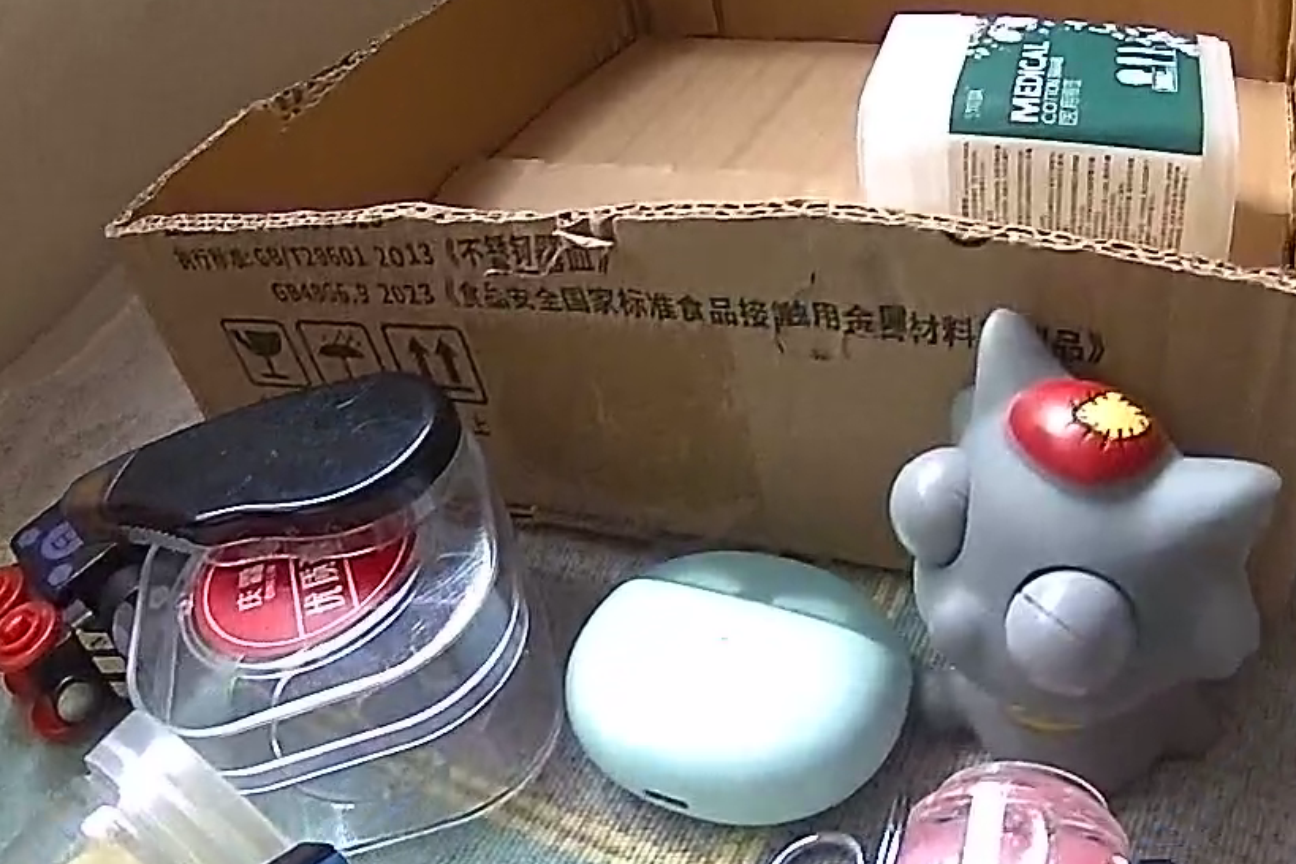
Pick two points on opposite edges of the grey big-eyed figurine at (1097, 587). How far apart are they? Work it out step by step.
Real size ≈ 5.5 cm
Edge pixels: (899, 474), (1239, 668)
Size in pixels = √((1239 - 899)² + (668 - 474)²) = 391 px
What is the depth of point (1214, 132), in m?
0.221
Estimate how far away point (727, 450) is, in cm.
21.6
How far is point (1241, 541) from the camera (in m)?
0.142
